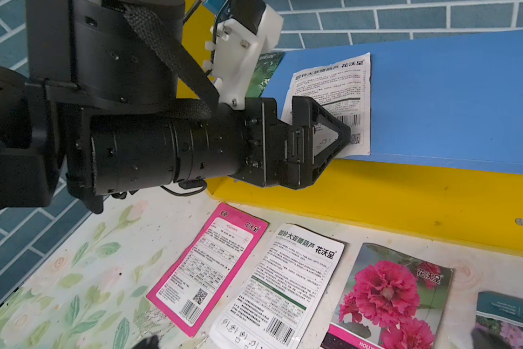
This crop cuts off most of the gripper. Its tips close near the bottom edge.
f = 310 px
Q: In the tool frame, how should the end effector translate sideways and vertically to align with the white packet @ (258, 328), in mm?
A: left by 63 and down by 253
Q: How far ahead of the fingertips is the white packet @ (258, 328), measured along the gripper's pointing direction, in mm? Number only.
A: 202
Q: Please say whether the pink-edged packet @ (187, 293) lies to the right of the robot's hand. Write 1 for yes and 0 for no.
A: 0
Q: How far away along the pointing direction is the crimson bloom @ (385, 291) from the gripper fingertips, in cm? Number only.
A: 21.1
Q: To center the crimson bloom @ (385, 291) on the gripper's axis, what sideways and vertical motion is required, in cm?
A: right by 9.0 and down by 20.2
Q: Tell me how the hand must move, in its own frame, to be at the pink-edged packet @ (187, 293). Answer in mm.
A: left by 177, down by 268 and forward by 266
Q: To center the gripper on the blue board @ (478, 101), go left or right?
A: right
